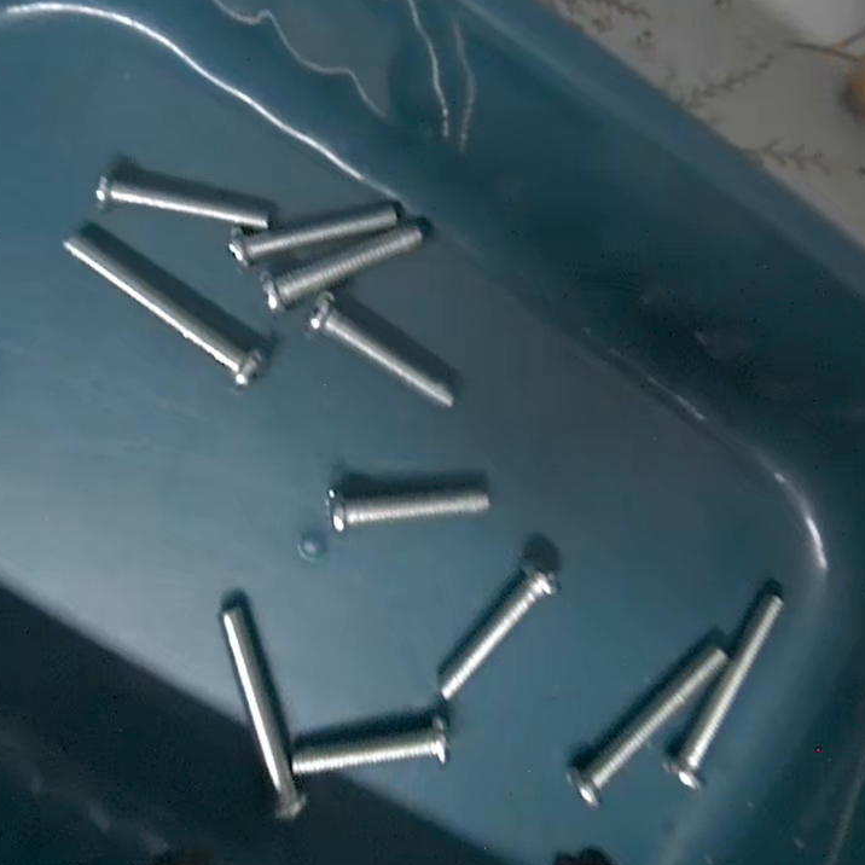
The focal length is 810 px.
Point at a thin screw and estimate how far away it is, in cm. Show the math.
Position in the image: (639, 727)
Endpoints: (580, 792), (723, 649)
Apparent size = √((723 - 580)² + (792 - 649)²) = 202 px
Physical size ≈ 4.4 cm
Depth = focal length · physical size / apparent size = 810 · 4.4 / 202 = 17.6 cm
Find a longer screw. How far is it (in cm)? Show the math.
Position in the image: (309, 279)
Endpoints: (265, 297), (426, 234)
Apparent size = √((426 - 265)² + (297 - 234)²) = 173 px
Physical size ≈ 3.4 cm
Depth = focal length · physical size / apparent size = 810 · 3.4 / 173 = 15.9 cm
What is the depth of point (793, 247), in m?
0.108
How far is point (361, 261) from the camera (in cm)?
16.3
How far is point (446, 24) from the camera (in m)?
0.106
